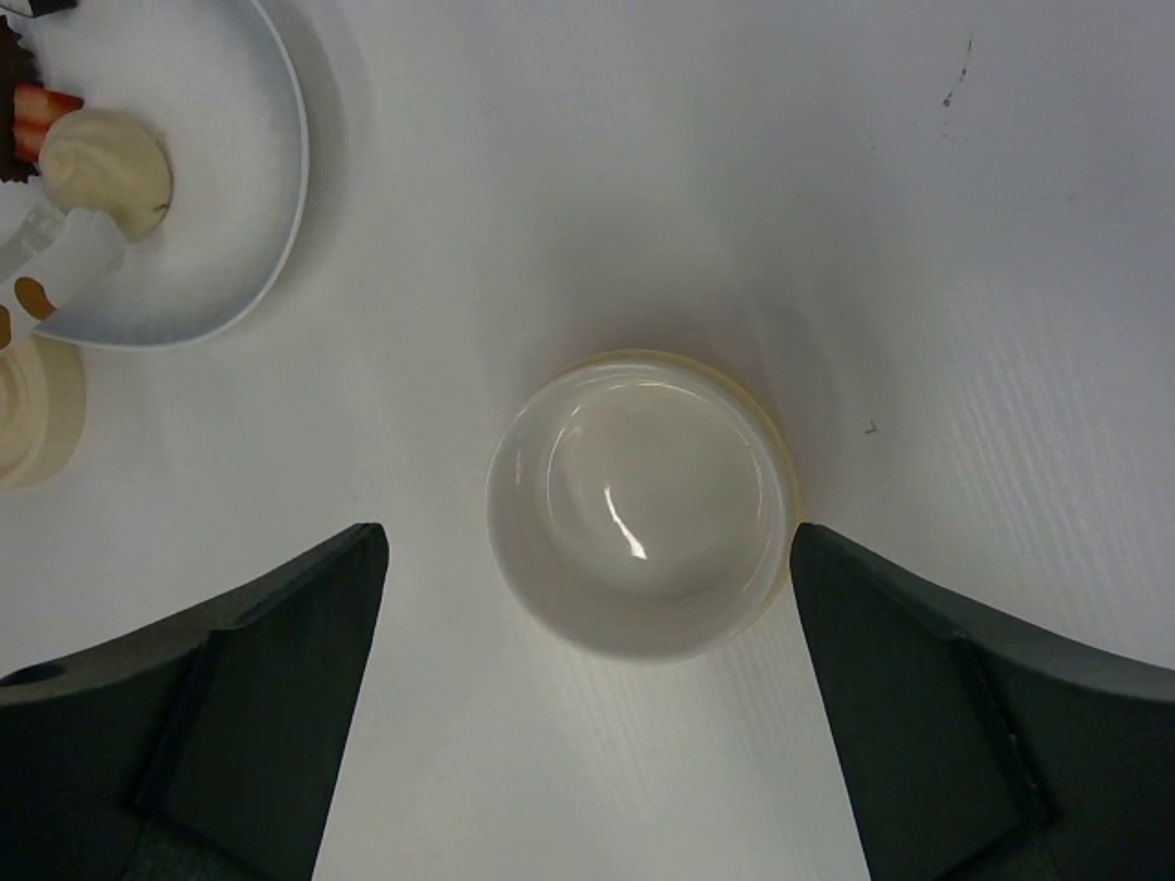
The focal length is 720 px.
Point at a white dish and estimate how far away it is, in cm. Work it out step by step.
Position in the image: (643, 496)
Edge pixels: (489, 505), (795, 505)
Size in the image = 795 - 489 = 306 px
Actual size ≈ 11.7 cm
Distance = focal length * actual size / size in the image = 720 * 11.7 / 306 = 27.5 cm
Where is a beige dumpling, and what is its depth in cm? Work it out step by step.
Position in the image: (103, 164)
Edge pixels: (91, 208), (131, 118)
Size in the image = sqrt((131 - 91)^2 + (208 - 118)^2) = 98 px
Actual size ≈ 4.6 cm
Distance = focal length * actual size / size in the image = 720 * 4.6 / 98 = 33.8 cm
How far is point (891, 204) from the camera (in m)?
0.27
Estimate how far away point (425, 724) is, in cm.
35.3
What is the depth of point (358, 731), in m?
0.36
